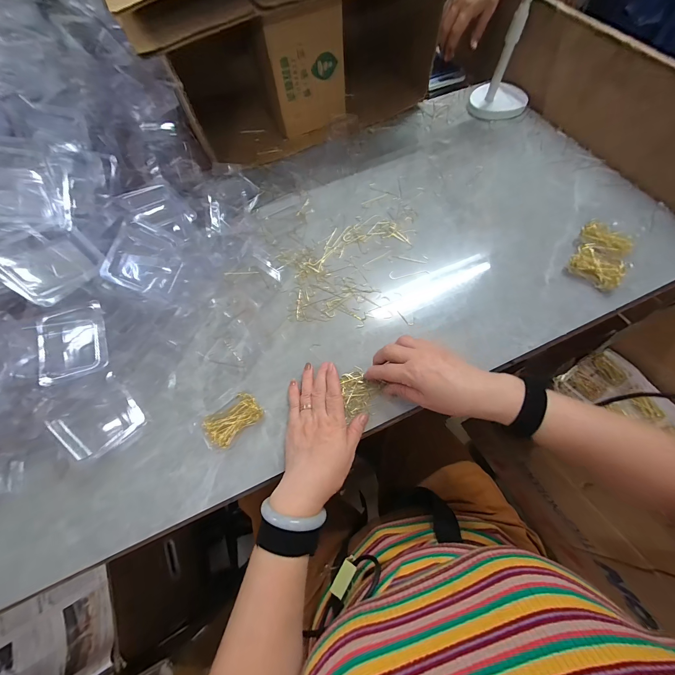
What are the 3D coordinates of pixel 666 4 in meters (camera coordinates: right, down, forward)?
(0.843, -0.853, 0.748)

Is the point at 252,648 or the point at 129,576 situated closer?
the point at 252,648

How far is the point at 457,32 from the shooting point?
655 millimetres

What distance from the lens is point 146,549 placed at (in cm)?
72.8

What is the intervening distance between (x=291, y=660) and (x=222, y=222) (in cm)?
56.1

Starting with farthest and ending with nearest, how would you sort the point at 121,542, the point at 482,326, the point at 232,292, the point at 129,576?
the point at 129,576, the point at 232,292, the point at 482,326, the point at 121,542

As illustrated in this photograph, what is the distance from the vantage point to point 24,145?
37.9 cm

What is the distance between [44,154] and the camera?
397 millimetres

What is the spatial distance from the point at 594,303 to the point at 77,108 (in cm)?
83.6

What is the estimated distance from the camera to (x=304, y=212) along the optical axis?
0.54m

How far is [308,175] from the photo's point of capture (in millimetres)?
592

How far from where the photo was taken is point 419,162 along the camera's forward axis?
1.965 ft

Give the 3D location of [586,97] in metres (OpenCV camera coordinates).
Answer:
(0.521, -0.501, 0.609)

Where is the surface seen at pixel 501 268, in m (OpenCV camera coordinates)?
(0.265, -0.112, 0.471)

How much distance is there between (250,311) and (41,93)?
0.42 m

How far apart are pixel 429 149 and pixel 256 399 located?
2.020ft

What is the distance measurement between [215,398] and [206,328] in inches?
4.50

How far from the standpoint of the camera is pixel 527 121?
656mm

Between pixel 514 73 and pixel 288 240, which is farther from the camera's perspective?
pixel 514 73

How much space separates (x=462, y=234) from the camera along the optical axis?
51.2cm

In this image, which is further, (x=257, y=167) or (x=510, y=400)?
(x=257, y=167)

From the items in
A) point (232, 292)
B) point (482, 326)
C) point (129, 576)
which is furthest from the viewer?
point (129, 576)

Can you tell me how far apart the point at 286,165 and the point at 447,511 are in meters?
0.68
